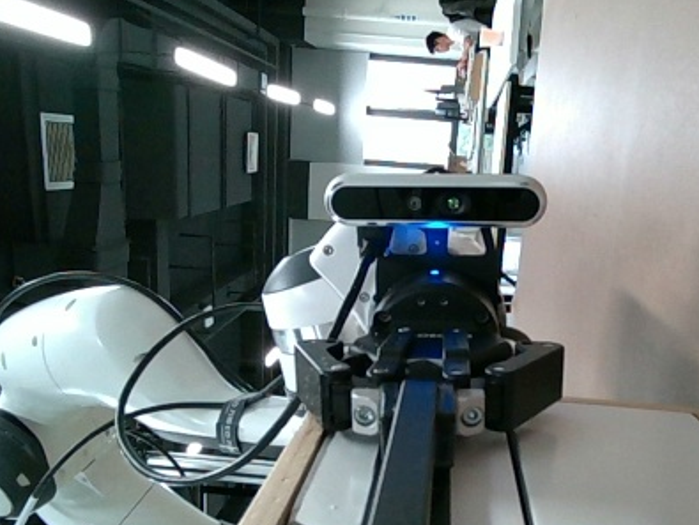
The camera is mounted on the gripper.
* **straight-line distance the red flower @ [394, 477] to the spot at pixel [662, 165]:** Not in the image
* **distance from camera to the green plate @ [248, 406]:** Not in the image
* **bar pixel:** [409, 479]
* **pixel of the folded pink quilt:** Folded pink quilt not visible
